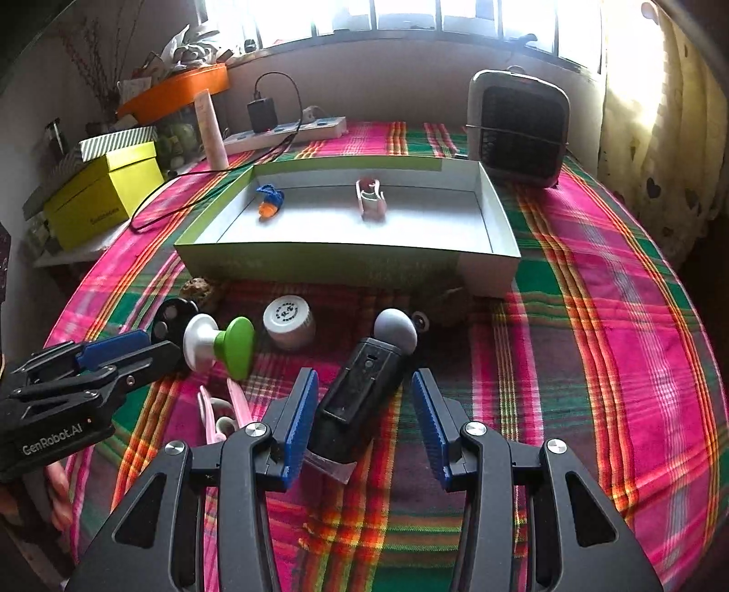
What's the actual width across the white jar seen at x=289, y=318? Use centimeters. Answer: 2.7 centimeters
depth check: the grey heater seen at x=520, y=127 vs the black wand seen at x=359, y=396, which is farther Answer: the grey heater
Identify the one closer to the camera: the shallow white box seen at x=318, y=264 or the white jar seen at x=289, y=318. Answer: the white jar
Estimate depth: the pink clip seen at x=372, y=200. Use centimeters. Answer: 22.8 centimeters
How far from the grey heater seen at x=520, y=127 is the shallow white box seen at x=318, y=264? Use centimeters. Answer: 25.6 centimeters
